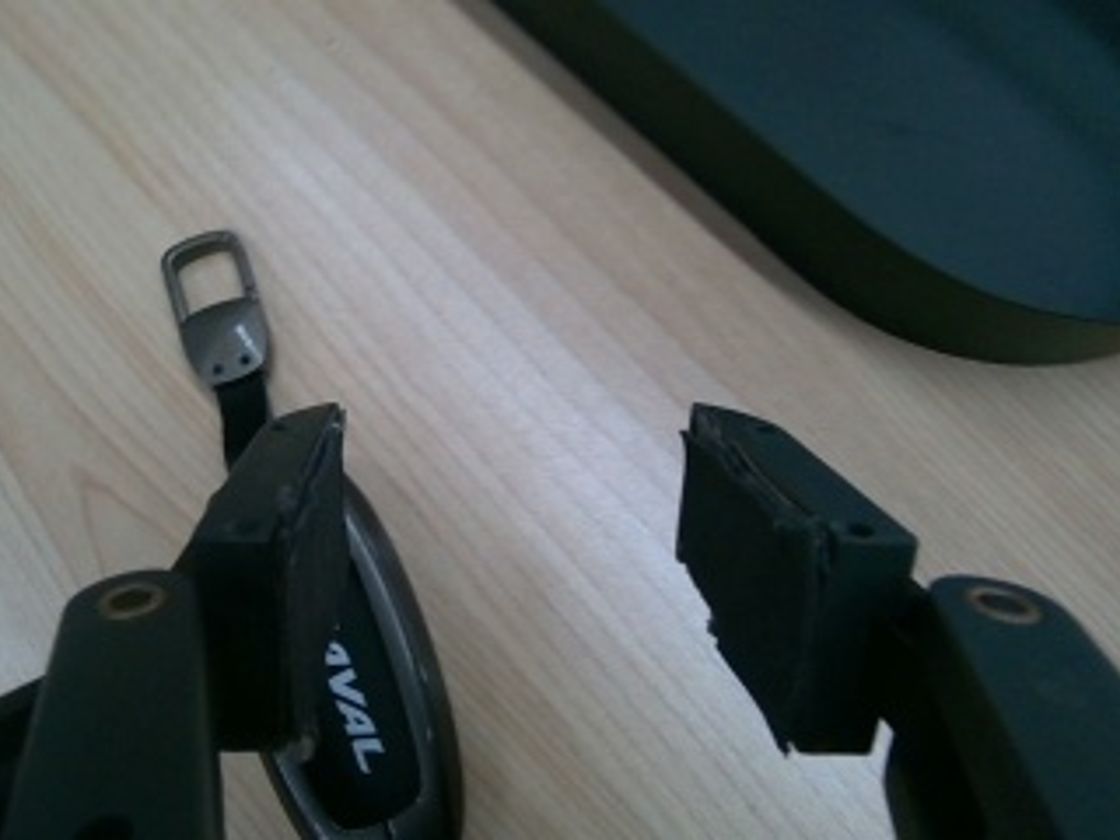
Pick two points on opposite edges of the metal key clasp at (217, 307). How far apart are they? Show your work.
True size ≈ 2.2 cm
Edge pixels: (176, 320), (256, 296)
Apparent size = √((256 - 176)² + (320 - 296)²) = 84 px
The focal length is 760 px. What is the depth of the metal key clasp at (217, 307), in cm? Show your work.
Distance from the camera = focal length · true size / apparent size = 760 · 2.2 / 84 = 19.9 cm
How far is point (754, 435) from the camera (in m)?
0.09
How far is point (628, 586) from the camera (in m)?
0.17
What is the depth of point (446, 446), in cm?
18.3
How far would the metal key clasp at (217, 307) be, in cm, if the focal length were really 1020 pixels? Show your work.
Distance from the camera = focal length · true size / apparent size = 1020 · 2.2 / 84 = 26.7 cm
